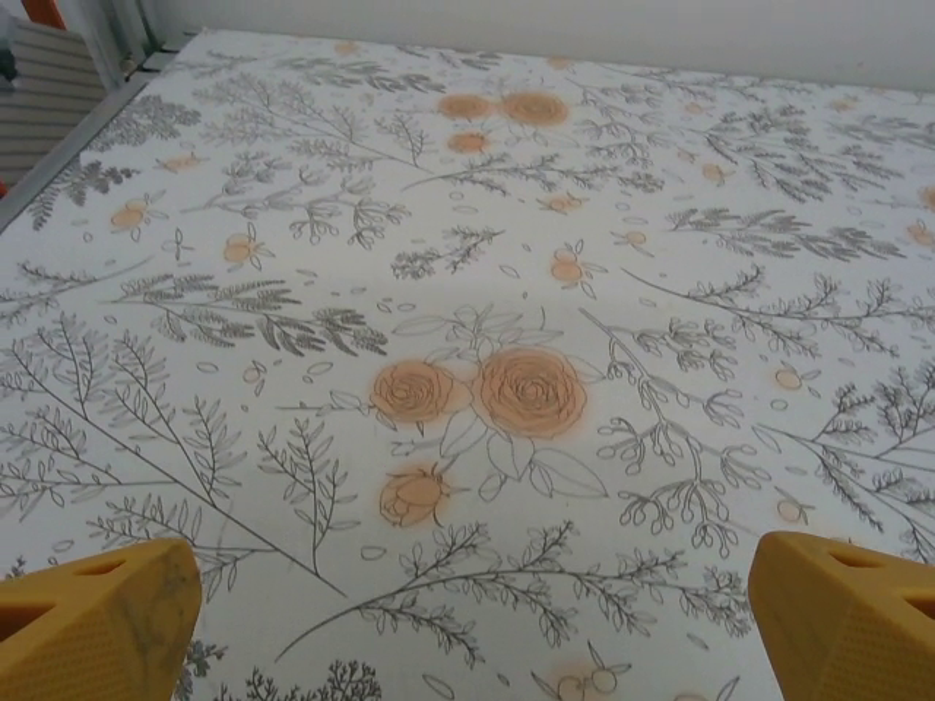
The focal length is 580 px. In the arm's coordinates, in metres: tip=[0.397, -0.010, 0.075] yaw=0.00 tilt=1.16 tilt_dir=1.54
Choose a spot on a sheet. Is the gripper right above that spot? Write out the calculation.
Sheet: at (472, 349)
Going straight down, the gripper lands at: (457, 669)
Offset right in the image ≈ 0.005 m
Offset up in the image ≈ 0.108 m
Image right, in the arm's axes = (cos(yaw), sin(yaw)) = (cos(0.00), sin(0.00)) = (1.000, 0.000)
Image up, in the arm's axes = (-sin(yaw), cos(yaw)) = (0.000, 1.000)
Move = offset right × image right + offset up × image up = 0.005 × (1.000, 0.000) + 0.108 × (0.000, 1.000) = (0.005, 0.108) m
New position = tip + move = (0.397, -0.010) + (0.005, 0.108) = (0.402, 0.098) m
Length of the move = √(0.005² + 0.108²) = 0.108 m
Lined up (within 0.02 m)? 0.108 ≥ 0.02, so no
